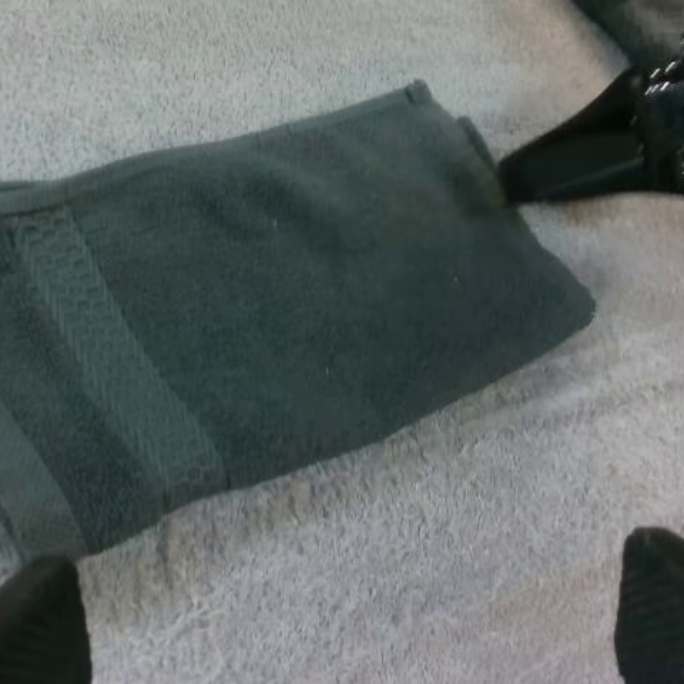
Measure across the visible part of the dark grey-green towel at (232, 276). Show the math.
True span ~ 14.6 cm
Edges: (182, 149), (307, 464)
Span in the image = sqrt((307 - 182)**2 + (464 - 149)**2) = 339 px
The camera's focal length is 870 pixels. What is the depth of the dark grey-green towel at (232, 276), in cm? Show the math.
Depth = focal length * true span / span in the image = 870 * 14.6 / 339 = 37.5 cm
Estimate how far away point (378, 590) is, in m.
0.35
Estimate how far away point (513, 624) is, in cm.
37.7
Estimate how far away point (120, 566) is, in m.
0.31
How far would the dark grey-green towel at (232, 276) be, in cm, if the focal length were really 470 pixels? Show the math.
Depth = focal length * true span / span in the image = 470 * 14.6 / 339 = 20.2 cm
